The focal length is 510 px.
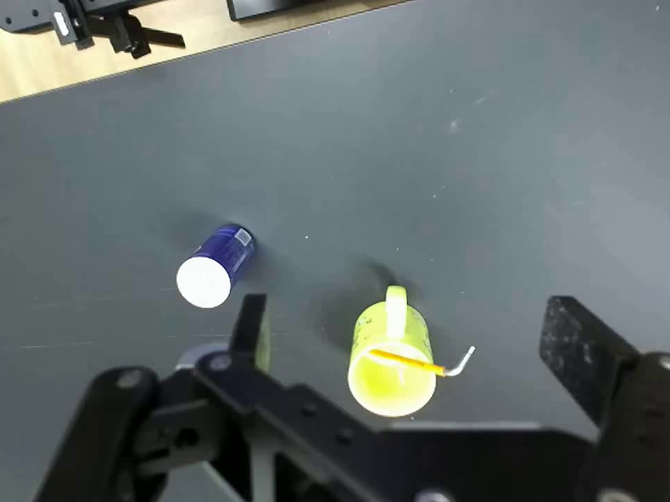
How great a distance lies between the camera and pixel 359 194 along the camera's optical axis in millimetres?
550

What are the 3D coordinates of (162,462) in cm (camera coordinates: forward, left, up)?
(11.1, 3.8, -4.7)

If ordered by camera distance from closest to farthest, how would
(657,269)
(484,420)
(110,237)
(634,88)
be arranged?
(634,88) → (657,269) → (110,237) → (484,420)

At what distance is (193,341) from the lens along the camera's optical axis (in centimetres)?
63.4

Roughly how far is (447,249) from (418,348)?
119 millimetres

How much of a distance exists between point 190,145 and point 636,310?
1.688ft

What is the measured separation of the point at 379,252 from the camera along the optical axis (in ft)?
1.872

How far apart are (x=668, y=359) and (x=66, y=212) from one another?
0.616m

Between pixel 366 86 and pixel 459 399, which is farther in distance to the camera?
pixel 459 399

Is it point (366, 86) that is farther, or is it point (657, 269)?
point (657, 269)

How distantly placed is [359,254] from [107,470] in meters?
0.498

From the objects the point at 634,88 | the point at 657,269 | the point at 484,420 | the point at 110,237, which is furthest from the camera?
the point at 484,420

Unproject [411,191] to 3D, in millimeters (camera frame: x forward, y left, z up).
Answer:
(543, -80, 63)

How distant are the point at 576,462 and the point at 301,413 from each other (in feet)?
0.156

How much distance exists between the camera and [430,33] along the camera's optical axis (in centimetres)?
49.0

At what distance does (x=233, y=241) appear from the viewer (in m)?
0.533

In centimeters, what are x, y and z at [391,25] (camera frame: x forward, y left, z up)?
(49.0, -5.3, 21.4)

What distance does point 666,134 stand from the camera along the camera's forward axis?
19.76 inches

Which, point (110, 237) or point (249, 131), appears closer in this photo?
point (249, 131)

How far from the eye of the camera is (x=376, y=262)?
1.888 feet

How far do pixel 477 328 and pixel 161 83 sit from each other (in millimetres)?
438

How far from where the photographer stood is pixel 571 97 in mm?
498

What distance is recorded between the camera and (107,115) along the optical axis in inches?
21.51
